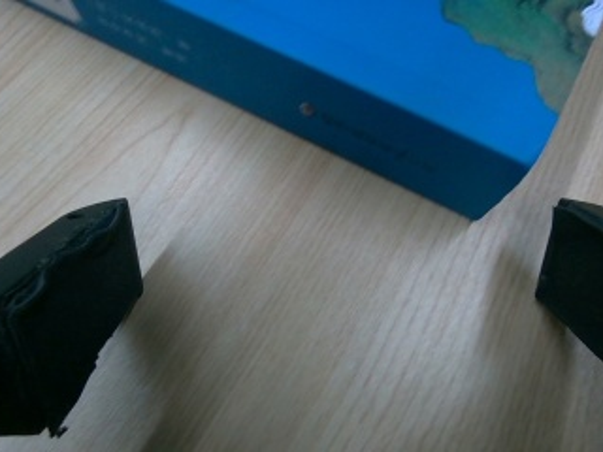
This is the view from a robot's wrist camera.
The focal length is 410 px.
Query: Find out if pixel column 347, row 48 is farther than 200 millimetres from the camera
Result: no
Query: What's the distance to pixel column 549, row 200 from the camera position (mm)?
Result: 102 millimetres
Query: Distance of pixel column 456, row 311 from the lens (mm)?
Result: 92 millimetres
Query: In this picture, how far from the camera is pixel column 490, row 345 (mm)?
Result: 89 millimetres
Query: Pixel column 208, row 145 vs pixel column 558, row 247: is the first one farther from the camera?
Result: yes
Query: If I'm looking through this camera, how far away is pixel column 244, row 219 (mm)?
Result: 102 millimetres
